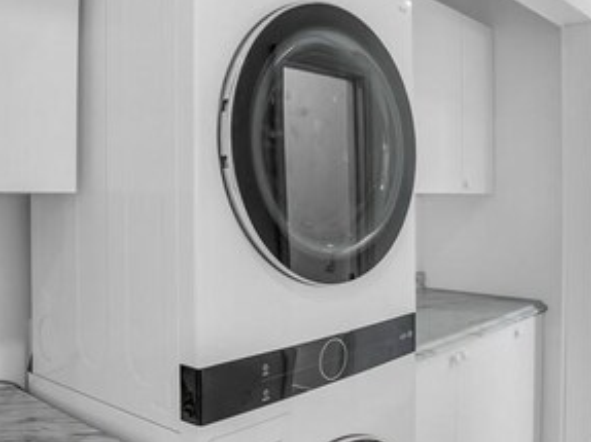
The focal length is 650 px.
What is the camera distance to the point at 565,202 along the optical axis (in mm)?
2528

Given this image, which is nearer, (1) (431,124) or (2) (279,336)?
(2) (279,336)

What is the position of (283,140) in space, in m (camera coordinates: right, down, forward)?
(-0.02, -0.16, 1.29)

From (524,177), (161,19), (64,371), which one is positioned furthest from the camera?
(524,177)

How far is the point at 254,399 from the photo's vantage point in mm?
1241

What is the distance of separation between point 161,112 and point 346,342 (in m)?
0.64

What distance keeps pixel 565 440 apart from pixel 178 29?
231 centimetres

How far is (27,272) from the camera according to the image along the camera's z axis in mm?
1658

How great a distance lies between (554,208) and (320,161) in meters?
1.65

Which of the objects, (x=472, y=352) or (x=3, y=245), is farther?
(x=472, y=352)

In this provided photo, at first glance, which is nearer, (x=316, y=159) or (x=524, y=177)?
(x=316, y=159)

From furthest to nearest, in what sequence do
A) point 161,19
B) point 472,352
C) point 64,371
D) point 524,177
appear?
1. point 524,177
2. point 472,352
3. point 64,371
4. point 161,19

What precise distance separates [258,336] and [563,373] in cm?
183

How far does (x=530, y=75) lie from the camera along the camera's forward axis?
272 centimetres

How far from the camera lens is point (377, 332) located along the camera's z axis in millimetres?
1533

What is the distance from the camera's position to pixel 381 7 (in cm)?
156

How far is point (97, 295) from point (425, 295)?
1.84 metres

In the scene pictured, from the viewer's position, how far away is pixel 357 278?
1.47 meters

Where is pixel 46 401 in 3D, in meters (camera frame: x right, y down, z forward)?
(-0.57, 0.42, 1.55)

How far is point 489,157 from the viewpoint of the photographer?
2.79 metres

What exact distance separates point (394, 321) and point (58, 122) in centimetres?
88

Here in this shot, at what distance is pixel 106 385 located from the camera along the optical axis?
54.3 inches

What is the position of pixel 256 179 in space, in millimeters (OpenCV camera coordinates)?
(-71, -79, 1225)
